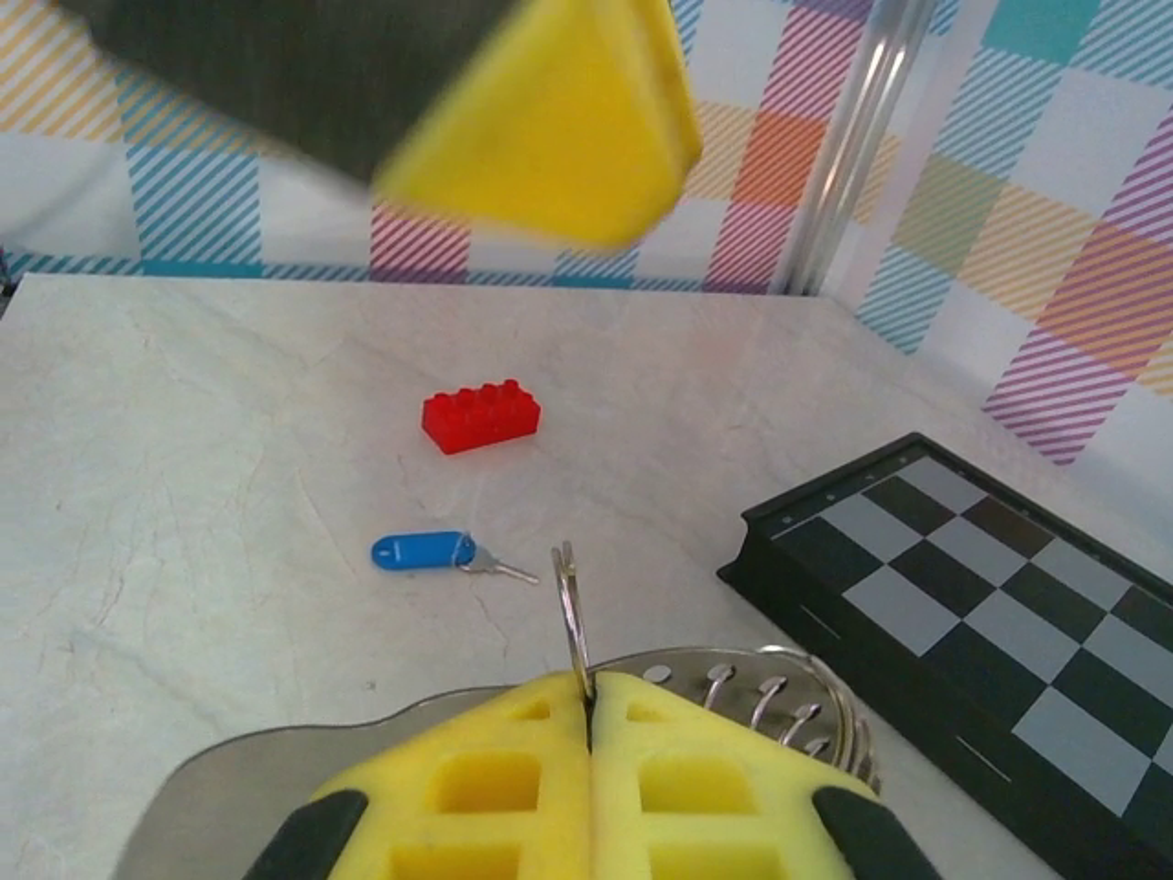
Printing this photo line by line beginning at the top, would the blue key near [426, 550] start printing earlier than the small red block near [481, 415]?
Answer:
no
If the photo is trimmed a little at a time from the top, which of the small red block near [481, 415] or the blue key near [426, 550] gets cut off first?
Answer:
the small red block
